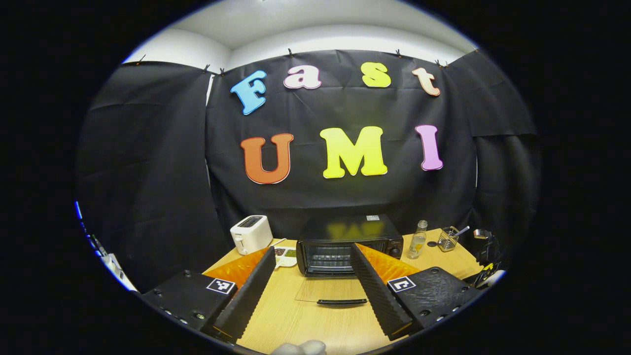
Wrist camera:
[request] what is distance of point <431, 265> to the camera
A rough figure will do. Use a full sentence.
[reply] From the lens, point <431, 265> is about 38 centimeters away.
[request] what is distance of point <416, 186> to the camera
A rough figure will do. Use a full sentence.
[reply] From the lens, point <416, 186> is about 71 centimeters away.
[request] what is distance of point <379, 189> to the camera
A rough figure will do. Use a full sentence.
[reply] From the lens, point <379, 189> is about 74 centimeters away.
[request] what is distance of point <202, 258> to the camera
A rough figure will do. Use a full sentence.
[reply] From the lens, point <202, 258> is about 64 centimeters away.
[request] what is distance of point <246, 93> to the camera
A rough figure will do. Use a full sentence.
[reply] From the lens, point <246, 93> is about 77 centimeters away.
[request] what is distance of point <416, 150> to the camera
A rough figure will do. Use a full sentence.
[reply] From the lens, point <416, 150> is about 70 centimeters away.
